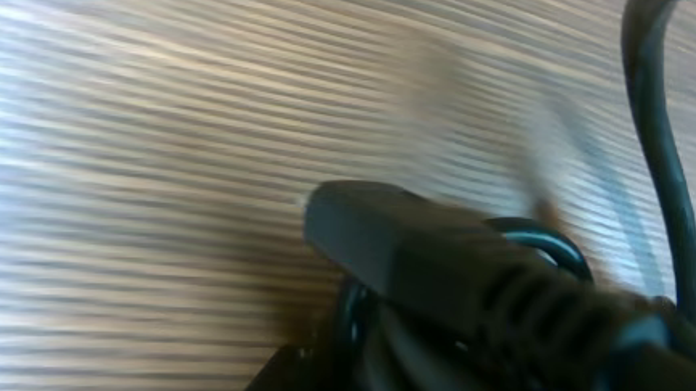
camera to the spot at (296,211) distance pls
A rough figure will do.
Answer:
10 centimetres or so.
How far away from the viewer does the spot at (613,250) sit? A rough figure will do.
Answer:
I'd say 13 centimetres.
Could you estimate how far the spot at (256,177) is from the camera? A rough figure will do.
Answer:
The camera is 10 centimetres from the spot at (256,177).
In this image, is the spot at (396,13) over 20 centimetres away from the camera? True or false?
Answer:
false
